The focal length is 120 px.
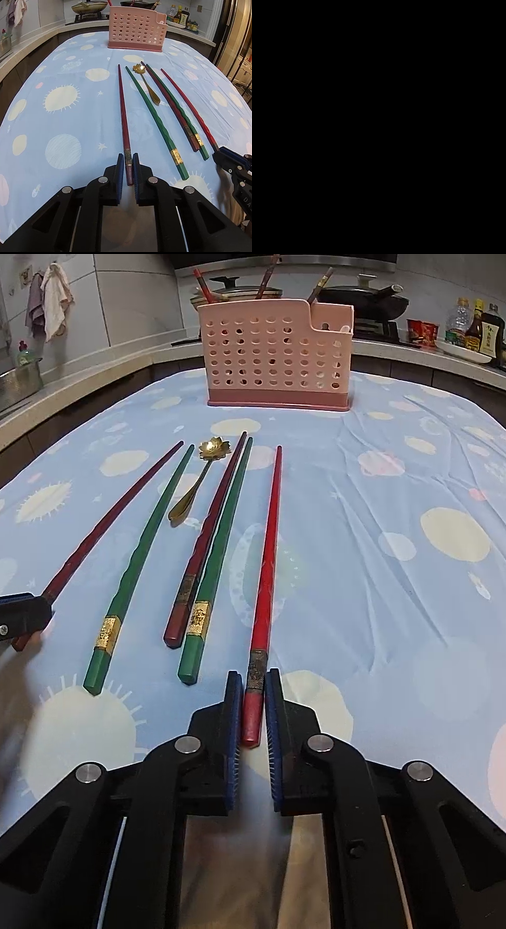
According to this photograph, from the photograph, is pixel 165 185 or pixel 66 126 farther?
pixel 66 126

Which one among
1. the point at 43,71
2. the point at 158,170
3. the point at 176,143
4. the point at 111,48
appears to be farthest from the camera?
the point at 111,48

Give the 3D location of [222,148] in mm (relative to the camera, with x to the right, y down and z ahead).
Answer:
(142, 33, 131)

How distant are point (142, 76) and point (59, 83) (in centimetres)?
16.5

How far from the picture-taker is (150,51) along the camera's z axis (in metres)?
0.32

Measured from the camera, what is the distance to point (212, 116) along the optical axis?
0.18 meters

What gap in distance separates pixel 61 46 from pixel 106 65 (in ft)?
0.99

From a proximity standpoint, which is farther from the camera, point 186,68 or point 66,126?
point 186,68

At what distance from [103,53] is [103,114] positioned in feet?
0.75

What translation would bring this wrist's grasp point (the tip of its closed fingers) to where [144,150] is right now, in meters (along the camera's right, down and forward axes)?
(0.019, -0.006, 0.005)

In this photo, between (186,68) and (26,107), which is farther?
(186,68)

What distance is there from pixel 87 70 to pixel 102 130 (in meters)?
0.16

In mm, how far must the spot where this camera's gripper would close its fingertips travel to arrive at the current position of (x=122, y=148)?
12

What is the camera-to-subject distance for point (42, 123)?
5.71 inches

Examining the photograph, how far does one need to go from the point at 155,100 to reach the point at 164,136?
65 mm

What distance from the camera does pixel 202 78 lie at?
0.857 feet

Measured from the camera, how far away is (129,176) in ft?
0.38

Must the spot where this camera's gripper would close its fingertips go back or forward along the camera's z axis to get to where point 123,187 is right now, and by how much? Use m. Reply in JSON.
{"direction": "back", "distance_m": 0.021}

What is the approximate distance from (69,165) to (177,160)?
123 millimetres

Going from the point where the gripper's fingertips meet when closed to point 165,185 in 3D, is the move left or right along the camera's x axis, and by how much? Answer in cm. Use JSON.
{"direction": "right", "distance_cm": 2.4}

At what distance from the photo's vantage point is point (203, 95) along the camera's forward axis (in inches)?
8.40

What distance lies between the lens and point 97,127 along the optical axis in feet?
0.49

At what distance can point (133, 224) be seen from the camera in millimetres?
87

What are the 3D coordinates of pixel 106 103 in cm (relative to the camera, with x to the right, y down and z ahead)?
(-2.9, -3.3, 17.3)

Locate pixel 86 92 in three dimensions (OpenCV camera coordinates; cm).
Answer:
(-6.5, -5.6, 18.6)

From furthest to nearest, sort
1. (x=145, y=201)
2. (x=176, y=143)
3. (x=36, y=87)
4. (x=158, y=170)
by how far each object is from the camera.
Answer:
1. (x=36, y=87)
2. (x=176, y=143)
3. (x=158, y=170)
4. (x=145, y=201)

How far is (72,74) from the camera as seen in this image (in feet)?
0.71
